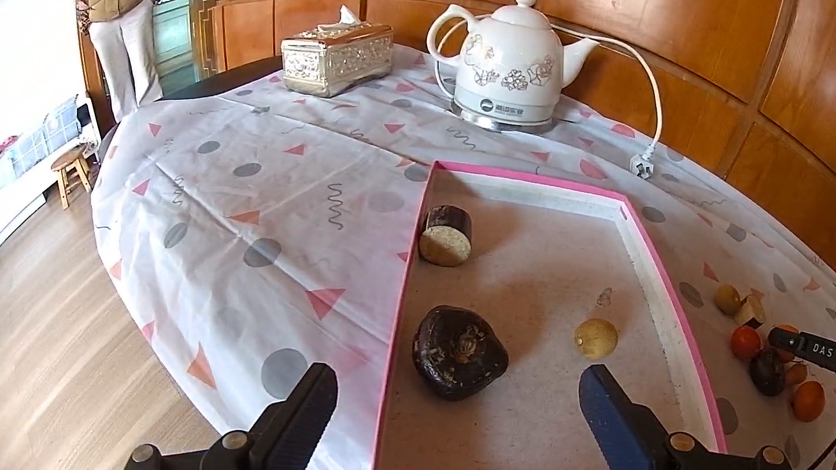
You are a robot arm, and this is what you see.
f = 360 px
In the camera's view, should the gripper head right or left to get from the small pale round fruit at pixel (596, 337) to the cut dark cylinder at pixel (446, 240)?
left
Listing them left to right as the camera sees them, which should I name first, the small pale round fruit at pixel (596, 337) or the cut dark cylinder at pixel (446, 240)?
the cut dark cylinder
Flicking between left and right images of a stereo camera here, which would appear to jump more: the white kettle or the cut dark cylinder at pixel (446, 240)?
the cut dark cylinder
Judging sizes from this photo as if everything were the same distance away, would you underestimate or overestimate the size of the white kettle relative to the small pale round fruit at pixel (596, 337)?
underestimate
